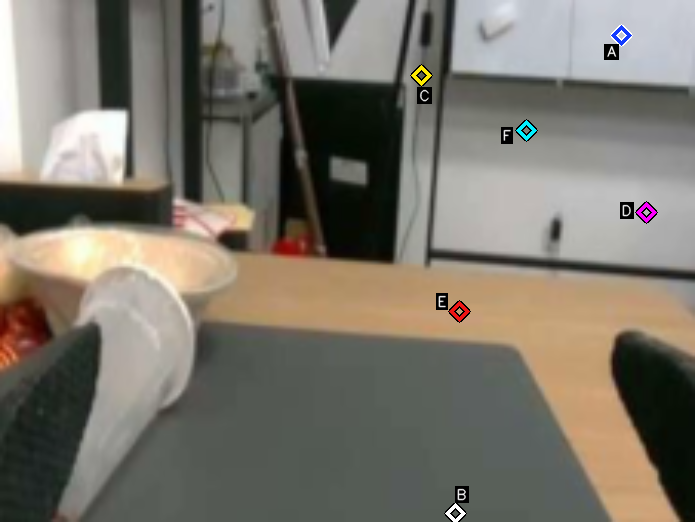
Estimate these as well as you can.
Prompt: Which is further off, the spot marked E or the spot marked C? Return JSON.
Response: {"estimate": "spot marked C"}

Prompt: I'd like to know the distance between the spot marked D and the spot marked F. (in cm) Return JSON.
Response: {"estimate_cm": 64}

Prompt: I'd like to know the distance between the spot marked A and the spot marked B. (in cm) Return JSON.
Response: {"estimate_cm": 247}

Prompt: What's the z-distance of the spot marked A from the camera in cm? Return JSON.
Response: {"estimate_cm": 251}

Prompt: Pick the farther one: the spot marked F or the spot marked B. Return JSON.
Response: {"estimate": "spot marked F"}

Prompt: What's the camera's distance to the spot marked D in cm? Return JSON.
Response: {"estimate_cm": 301}

